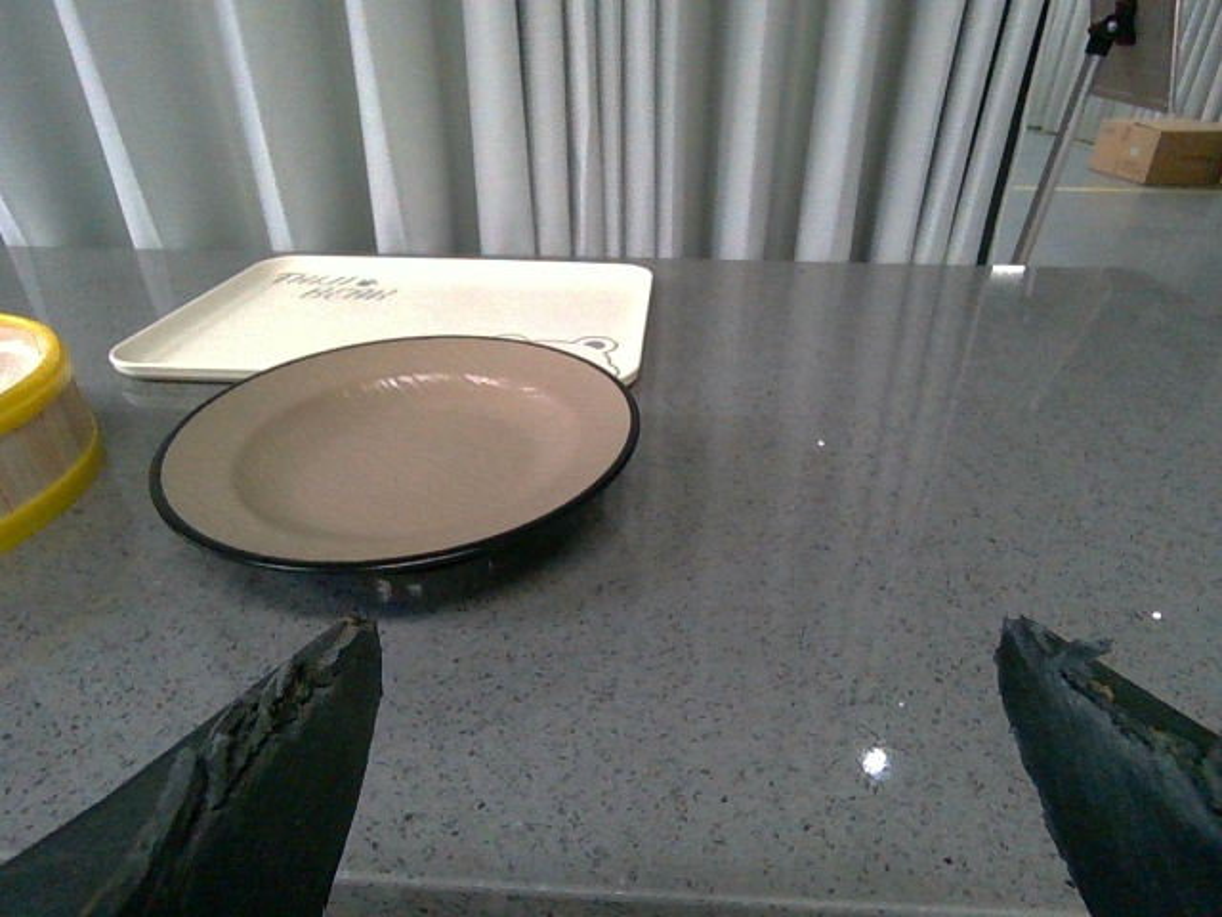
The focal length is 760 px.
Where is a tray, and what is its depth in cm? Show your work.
Location: (291, 306)
Opposite edges: (163, 318), (646, 320)
Span in the image = √((646 − 163)² + (320 − 318)²) = 483 px
Physical span ≈ 38.2 cm
Depth = focal length × physical span ÷ span in the image = 760 × 38.2 ÷ 483 = 60.1 cm
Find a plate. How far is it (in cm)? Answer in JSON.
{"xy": [405, 453], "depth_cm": 39.5}
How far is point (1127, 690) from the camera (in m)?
0.083
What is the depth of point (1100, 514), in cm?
38.6
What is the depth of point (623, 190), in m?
0.762
